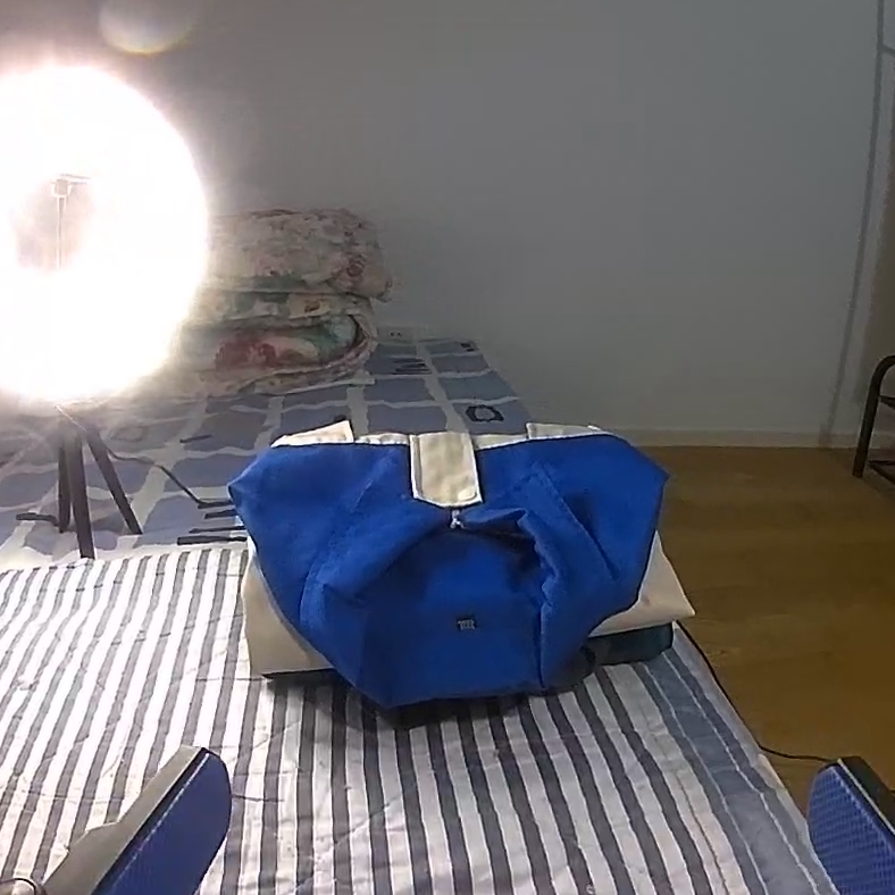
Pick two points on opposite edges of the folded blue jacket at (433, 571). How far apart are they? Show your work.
True size ≈ 25.7 cm
Opposite edges: (266, 579), (647, 563)
Size in the image = √((647 − 266)² + (579 − 563)²) = 381 px
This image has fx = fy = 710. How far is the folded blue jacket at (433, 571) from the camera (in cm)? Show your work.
Depth = focal length × true size / size in the image = 710 × 25.7 / 381 = 47.9 cm
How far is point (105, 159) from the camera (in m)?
0.508
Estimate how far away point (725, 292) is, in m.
1.925
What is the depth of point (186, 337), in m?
1.148
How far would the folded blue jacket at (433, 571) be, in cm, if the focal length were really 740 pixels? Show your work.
Depth = focal length × true size / size in the image = 740 × 25.7 / 381 = 49.9 cm
